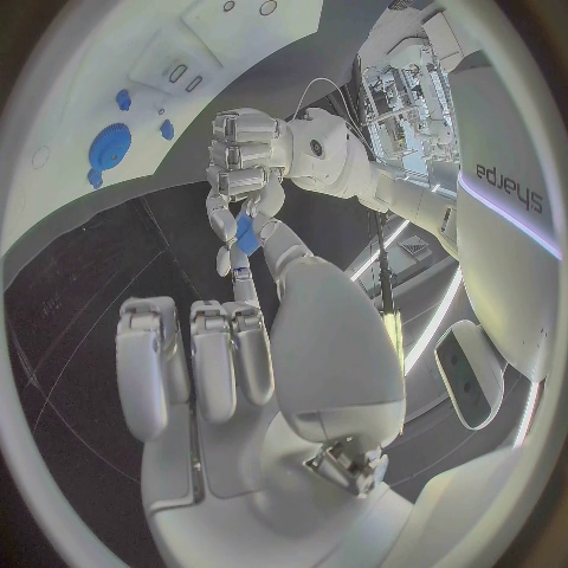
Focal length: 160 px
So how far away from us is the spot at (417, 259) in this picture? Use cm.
Approx. 267.8cm.
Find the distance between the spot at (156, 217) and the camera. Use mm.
Approx. 730mm.
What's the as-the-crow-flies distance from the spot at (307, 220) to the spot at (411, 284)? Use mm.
Approx. 2681mm.
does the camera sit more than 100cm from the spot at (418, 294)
Yes.
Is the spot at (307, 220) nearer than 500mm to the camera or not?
No.
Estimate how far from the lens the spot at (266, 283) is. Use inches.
Approx. 45.1in.
